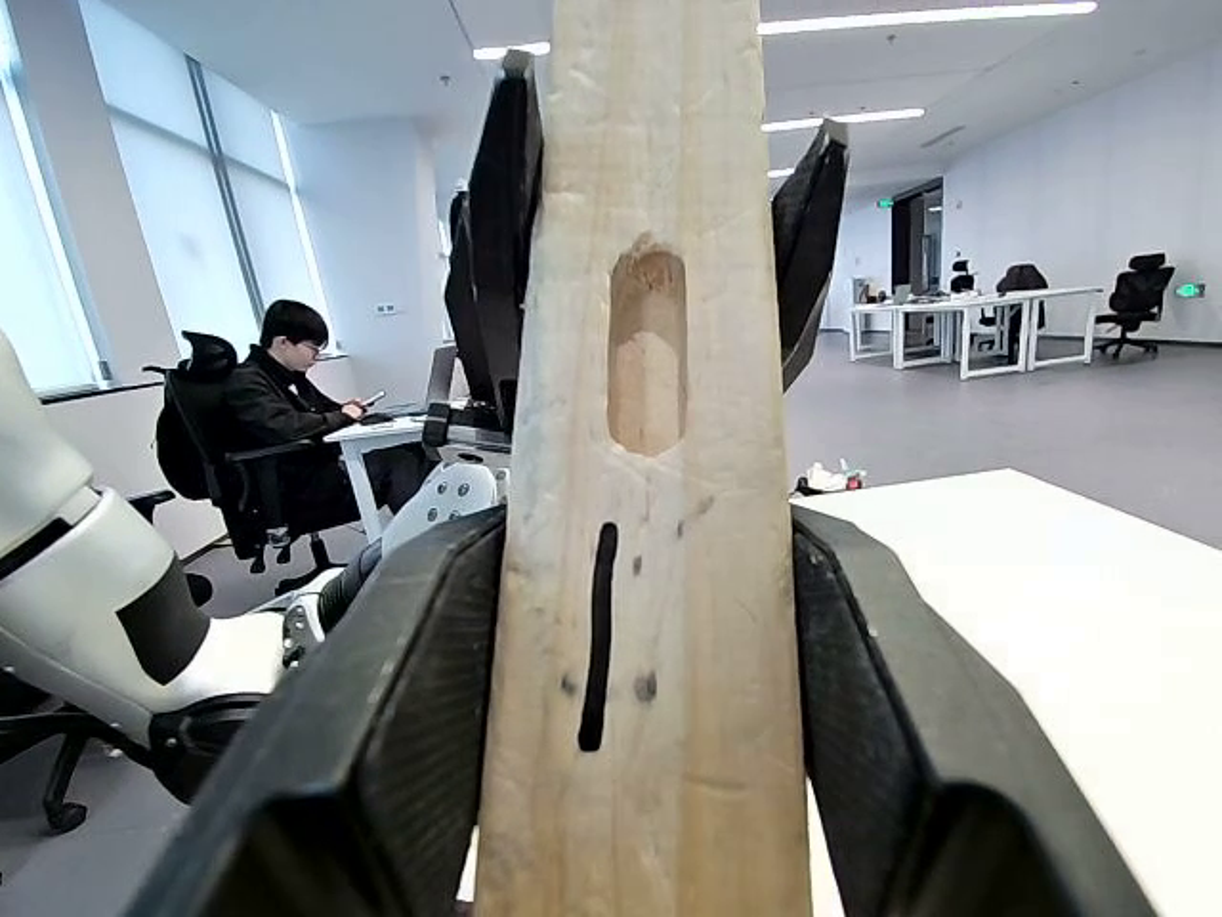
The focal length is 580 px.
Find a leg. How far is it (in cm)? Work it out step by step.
Location: (646, 575)
Edges: (512, 458), (785, 458)
Apparent size = 785 - 512 = 273 px
Real size ≈ 4.0 cm
Distance = focal length * real size / apparent size = 580 * 4.0 / 273 = 8.5 cm
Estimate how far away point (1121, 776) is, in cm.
30.6
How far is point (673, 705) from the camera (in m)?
0.07
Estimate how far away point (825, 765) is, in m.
0.07
